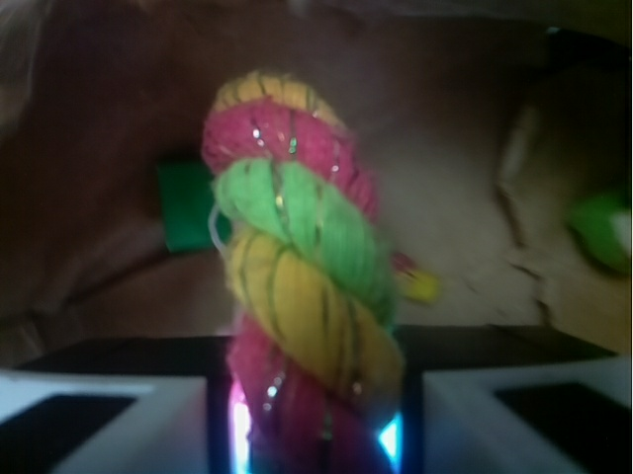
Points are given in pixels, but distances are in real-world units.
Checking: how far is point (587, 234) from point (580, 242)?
About 0.004 metres apart.
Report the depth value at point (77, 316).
That's 0.129 metres.
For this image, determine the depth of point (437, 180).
It's 0.123 metres away.
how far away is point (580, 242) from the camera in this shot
Close to 0.116 metres.
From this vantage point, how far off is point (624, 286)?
0.112 metres or so.
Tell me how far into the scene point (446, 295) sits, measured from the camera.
Point (446, 295) sits about 0.122 metres away.
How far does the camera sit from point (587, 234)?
It's about 0.114 metres away.
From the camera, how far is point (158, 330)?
The depth is 0.128 metres.
